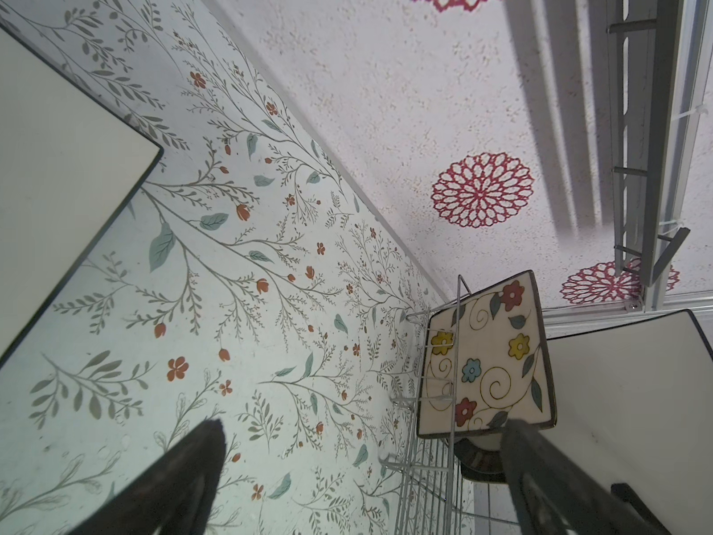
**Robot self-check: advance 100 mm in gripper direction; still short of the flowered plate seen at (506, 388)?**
Yes

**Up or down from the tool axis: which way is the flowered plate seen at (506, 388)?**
Down

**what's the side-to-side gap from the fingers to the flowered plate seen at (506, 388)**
Right by 185 mm

